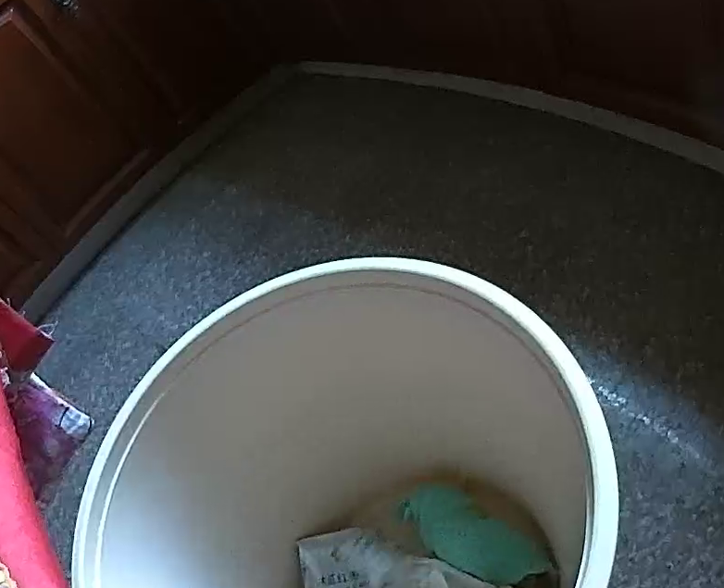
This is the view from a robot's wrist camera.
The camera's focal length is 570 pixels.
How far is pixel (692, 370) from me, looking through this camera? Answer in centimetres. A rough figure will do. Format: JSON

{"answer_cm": 66}

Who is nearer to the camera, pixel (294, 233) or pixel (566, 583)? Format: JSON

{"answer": "pixel (566, 583)"}

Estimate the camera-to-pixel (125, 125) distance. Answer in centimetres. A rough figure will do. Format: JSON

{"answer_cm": 133}

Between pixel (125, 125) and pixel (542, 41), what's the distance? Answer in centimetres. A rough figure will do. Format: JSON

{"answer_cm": 97}

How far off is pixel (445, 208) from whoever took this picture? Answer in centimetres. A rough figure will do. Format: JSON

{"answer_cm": 101}

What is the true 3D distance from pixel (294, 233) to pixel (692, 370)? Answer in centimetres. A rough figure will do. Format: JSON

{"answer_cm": 75}

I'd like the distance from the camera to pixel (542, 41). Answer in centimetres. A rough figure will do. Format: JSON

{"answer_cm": 94}

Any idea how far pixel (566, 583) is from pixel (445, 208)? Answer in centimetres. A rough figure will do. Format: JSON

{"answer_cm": 75}

